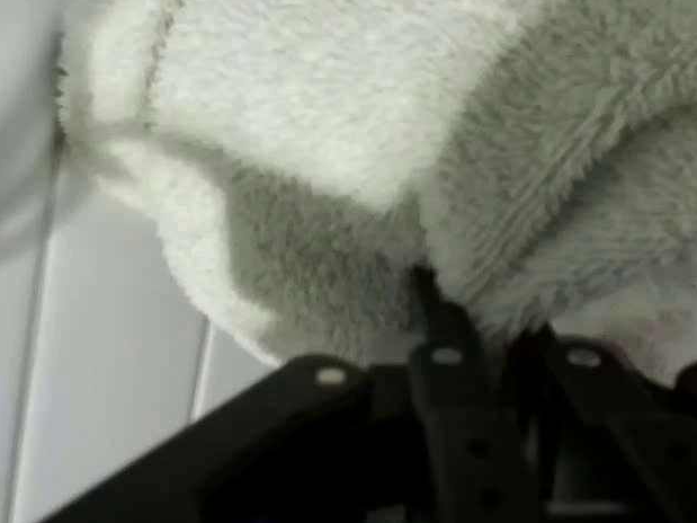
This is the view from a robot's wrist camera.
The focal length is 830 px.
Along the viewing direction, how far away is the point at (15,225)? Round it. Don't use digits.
Nineteen centimetres.

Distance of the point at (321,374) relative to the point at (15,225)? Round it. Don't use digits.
Ten centimetres.

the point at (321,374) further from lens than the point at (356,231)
No.

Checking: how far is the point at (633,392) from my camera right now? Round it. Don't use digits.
Twelve centimetres.

